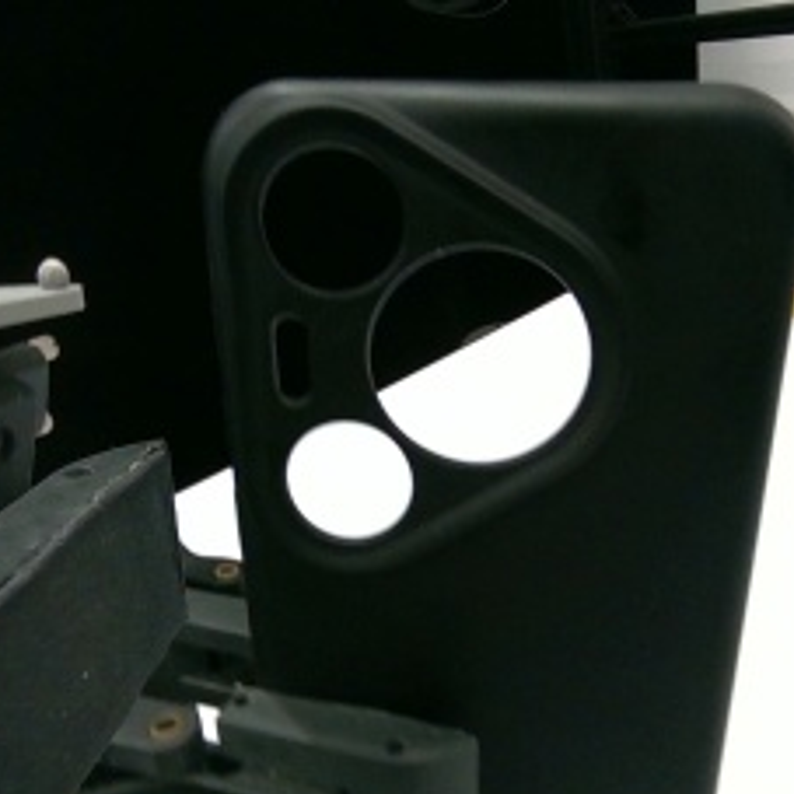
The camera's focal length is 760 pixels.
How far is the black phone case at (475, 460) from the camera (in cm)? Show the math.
Real span ≈ 6.4 cm
Edge pixels: (236, 458), (764, 463)
Apparent span = √((764 - 236)² + (463 - 458)²) = 528 px
Depth = focal length × real span / apparent span = 760 × 6.4 / 528 = 9.2 cm
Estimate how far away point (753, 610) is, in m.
0.287
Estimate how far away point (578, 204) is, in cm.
8.1
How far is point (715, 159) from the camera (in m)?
0.080
